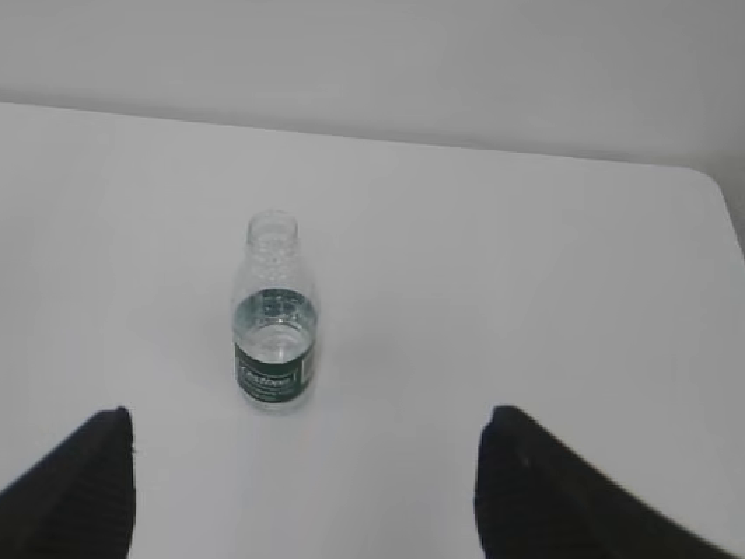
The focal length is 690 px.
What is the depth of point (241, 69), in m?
0.677
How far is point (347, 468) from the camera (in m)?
0.480
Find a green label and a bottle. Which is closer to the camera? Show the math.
Green label: pixel (270, 383), depth ≈ 46.2 cm
Bottle: pixel (273, 294), depth ≈ 41.7 cm
Depths: 41.7 < 46.2
Closer to the camera: bottle
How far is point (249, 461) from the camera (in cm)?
48.1
